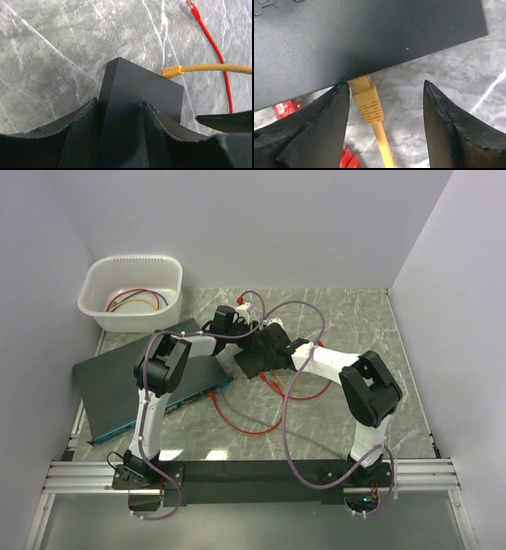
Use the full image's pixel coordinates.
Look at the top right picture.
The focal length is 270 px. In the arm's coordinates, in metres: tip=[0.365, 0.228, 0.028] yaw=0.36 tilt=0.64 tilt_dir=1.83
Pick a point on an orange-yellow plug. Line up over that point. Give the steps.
Orange-yellow plug: at (365, 97)
Going straight down, the gripper lands at: (384, 79)
Error right in the image: about -0.011 m
Error up in the image: about -0.007 m
Image right, in the arm's axes = (cos(yaw), sin(yaw)) = (cos(0.36), sin(0.36)) = (0.936, 0.352)
Image up, in the arm's axes = (-sin(yaw), cos(yaw)) = (-0.352, 0.936)
Move = error right * image right + error up * image up = -0.011 * (0.936, 0.352) + (-0.007) * (-0.352, 0.936) = (-0.008, -0.010) m
Target = tip + move = (0.365, 0.228) + (-0.008, -0.010) = (0.357, 0.218) m
Distance to move = sqrt((-0.008)^2 + (-0.010)^2) = 0.013 m
Lined up before moving (within 0.02 m)? 0.013 < 0.02, so yes
